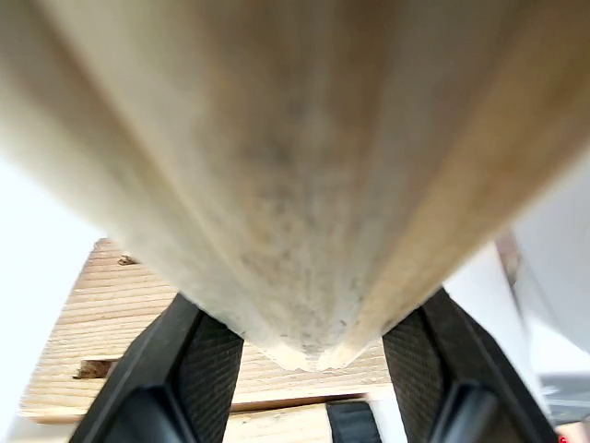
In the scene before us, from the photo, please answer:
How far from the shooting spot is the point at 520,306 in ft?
0.72

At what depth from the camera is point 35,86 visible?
0.111 feet

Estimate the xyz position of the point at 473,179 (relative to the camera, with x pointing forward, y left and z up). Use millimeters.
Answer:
(40, -24, 9)

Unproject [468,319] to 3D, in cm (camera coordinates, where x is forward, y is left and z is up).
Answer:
(6.3, -3.7, -1.8)

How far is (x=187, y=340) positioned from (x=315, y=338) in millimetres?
31

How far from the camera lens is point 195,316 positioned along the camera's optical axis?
0.06 meters

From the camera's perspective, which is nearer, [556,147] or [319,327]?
[556,147]

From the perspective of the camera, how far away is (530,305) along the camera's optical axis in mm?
210

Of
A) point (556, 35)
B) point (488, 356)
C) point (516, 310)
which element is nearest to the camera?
point (556, 35)

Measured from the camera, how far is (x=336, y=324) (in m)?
0.07

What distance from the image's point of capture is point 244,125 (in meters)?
0.04

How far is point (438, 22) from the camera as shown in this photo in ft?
0.09

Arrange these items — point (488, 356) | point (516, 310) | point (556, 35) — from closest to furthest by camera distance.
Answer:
point (556, 35) → point (488, 356) → point (516, 310)

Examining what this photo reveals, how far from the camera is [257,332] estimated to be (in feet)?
0.24

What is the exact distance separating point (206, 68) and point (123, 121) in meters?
0.01

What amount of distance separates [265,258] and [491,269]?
257 mm

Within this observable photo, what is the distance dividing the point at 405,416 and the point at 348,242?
5.5 cm

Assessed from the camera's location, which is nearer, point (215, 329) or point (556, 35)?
point (556, 35)

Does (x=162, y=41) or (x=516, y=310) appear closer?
(x=162, y=41)

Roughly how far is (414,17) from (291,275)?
4.2cm

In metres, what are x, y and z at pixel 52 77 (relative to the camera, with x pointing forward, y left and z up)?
(0.033, 0.030, 0.020)

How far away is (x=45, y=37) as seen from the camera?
3.0 centimetres
